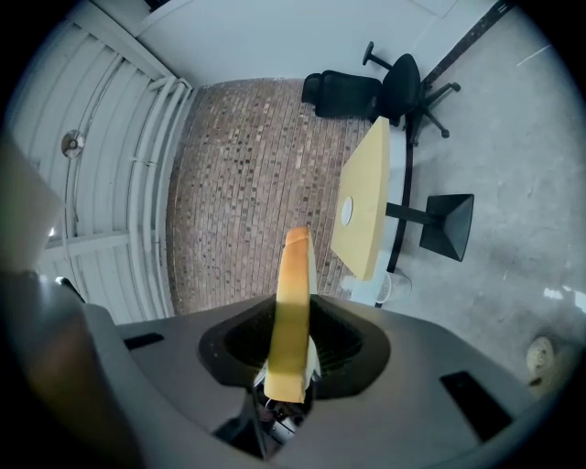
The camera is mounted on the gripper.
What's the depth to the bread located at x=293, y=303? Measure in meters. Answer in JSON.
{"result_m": 0.094}
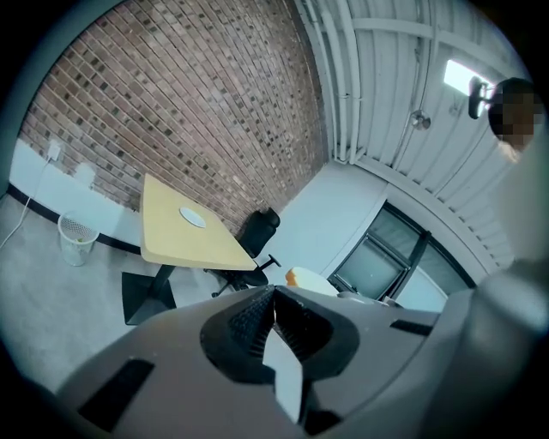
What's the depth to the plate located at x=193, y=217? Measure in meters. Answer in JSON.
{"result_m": 0.635}
